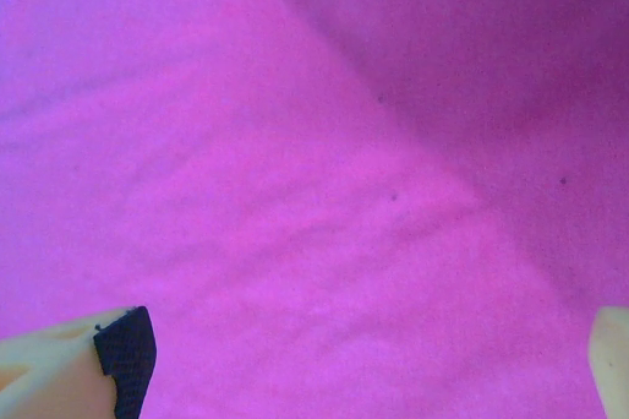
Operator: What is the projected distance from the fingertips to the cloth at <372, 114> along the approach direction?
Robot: 10.0 centimeters.
